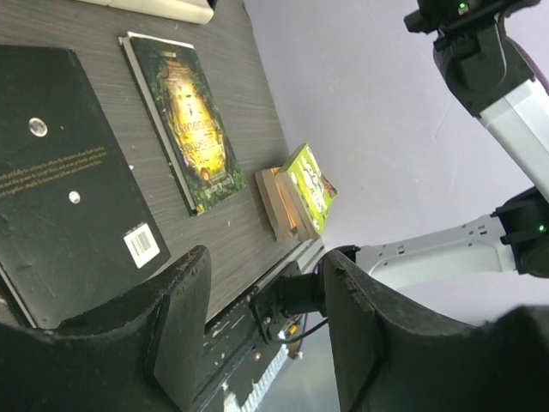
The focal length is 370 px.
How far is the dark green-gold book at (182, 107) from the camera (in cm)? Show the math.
True span ≈ 21.8 cm
Endpoints: (154, 38), (220, 201)
Span in pixels = sqrt((220 - 154)^2 + (201 - 38)^2) = 176 px
Depth = focal length * true span / span in pixels = 370 * 21.8 / 176 = 45.8 cm
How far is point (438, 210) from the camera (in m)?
0.780
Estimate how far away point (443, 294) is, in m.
0.811
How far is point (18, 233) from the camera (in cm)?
24.8
